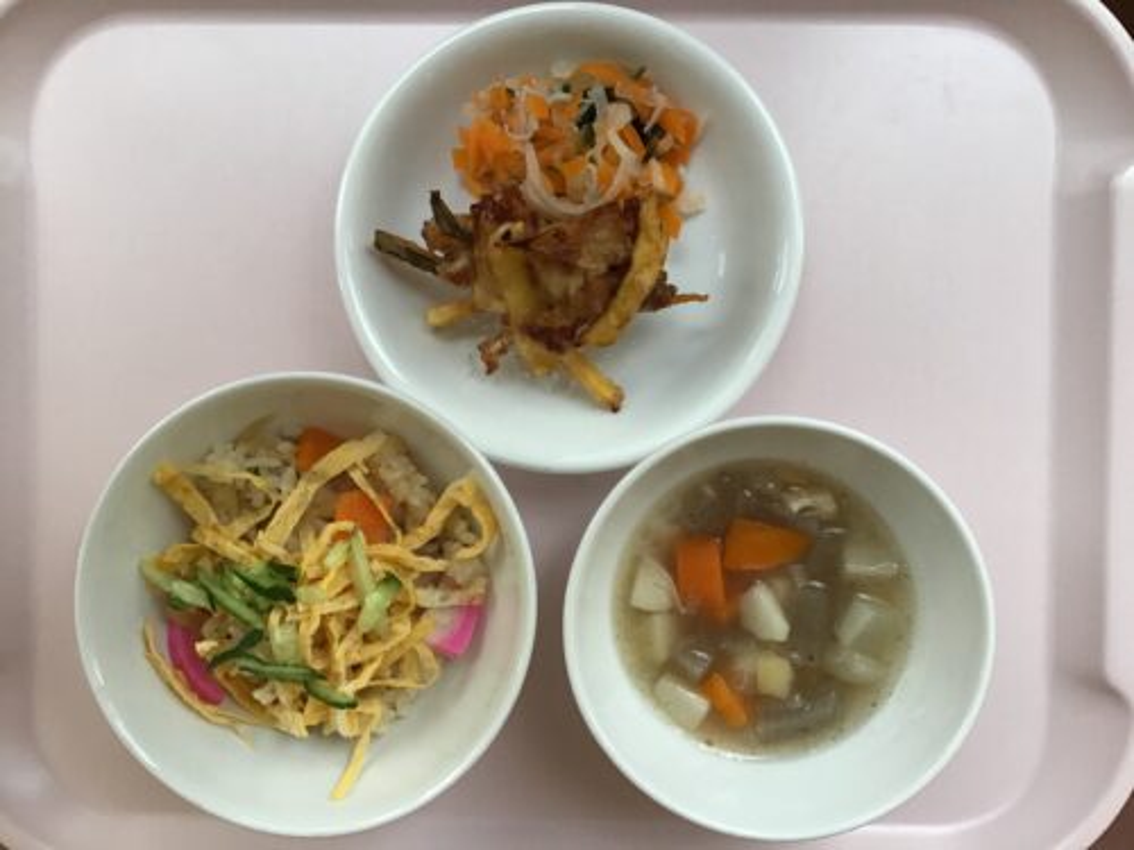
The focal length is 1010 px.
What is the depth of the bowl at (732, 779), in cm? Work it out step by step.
Edges: (561, 622), (994, 622)
Real span ≈ 13.1 cm
Apparent span = 994 - 561 = 433 px
Distance from the camera = focal length * real span / apparent span = 1010 * 13.1 / 433 = 30.6 cm
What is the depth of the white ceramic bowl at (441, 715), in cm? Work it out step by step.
Edges: (305, 371), (305, 835)
Real span ≈ 14.1 cm
Apparent span = 835 - 371 = 464 px
Distance from the camera = focal length * real span / apparent span = 1010 * 14.1 / 464 = 30.7 cm
